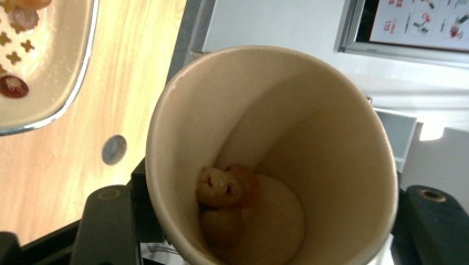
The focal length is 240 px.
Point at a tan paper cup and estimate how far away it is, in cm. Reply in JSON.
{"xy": [277, 154], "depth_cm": 14.0}
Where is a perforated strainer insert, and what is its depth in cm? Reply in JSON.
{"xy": [61, 83], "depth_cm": 15.6}
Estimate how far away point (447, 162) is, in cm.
177.1
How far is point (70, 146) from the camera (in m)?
0.30
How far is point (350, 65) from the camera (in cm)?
130.8
